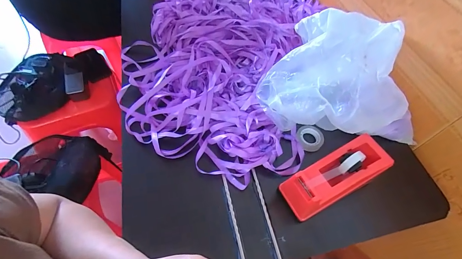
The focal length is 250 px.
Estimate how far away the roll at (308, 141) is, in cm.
43.5
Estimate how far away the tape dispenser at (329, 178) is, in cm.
36.2
